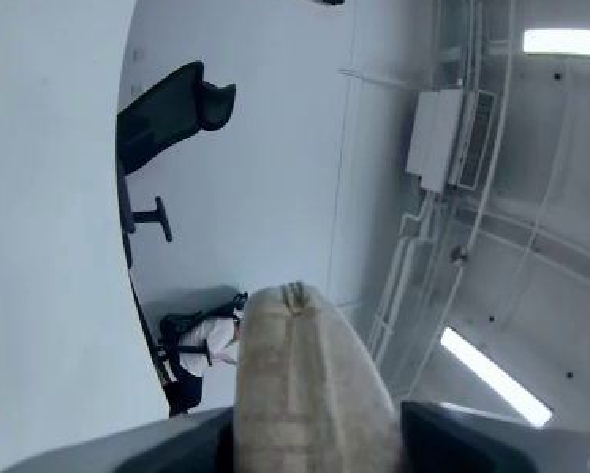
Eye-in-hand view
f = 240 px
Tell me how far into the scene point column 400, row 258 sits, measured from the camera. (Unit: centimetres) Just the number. 228
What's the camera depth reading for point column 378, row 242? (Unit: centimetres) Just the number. 269
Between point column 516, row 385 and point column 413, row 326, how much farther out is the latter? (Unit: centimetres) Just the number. 160
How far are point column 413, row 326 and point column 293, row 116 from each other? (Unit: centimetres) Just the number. 274
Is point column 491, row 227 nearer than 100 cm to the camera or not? no
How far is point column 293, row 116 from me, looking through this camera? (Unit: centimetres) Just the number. 196
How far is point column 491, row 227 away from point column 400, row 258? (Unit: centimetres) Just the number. 98
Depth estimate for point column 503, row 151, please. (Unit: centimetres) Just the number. 177
